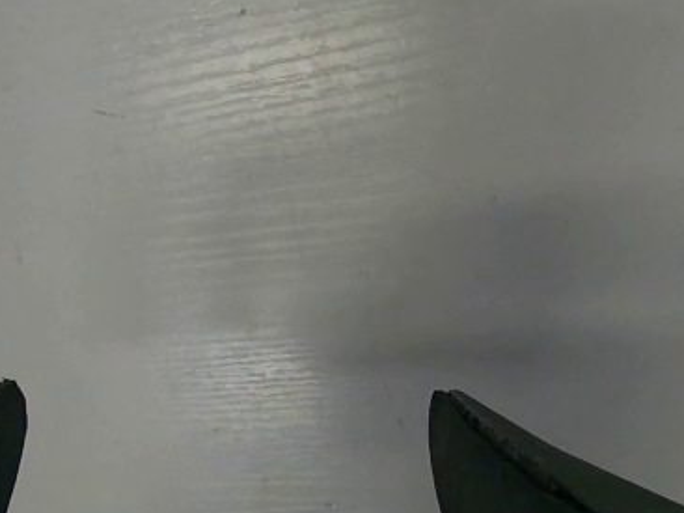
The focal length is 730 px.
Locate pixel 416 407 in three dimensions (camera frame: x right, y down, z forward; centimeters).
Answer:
(2.3, 4.8, 23.3)

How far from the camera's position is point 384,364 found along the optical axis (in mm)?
232

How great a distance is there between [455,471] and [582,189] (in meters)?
0.116

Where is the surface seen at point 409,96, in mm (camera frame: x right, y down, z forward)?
(19, -46, 221)

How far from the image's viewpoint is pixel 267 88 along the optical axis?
223 millimetres

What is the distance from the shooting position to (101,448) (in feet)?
0.795

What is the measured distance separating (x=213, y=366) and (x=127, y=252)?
0.153 ft

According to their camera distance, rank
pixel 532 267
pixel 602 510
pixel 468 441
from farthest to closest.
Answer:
pixel 532 267 → pixel 468 441 → pixel 602 510

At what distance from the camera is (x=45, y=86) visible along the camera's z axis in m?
0.227

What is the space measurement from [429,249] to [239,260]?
5.9 centimetres

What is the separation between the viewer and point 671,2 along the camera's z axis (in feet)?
0.700

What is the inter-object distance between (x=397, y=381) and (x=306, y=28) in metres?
0.110

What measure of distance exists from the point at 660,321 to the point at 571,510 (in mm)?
154

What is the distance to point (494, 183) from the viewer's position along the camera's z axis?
0.730 feet

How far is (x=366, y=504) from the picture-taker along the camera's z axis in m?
0.239

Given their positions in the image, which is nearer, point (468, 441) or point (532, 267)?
point (468, 441)

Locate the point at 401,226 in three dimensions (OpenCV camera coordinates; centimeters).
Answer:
(1.7, -0.9, 22.6)

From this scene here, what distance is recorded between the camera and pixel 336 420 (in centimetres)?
23.5

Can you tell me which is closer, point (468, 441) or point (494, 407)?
point (468, 441)

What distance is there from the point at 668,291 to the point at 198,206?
14.2cm

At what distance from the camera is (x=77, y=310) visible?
0.236 m

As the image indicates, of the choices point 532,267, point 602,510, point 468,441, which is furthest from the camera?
point 532,267
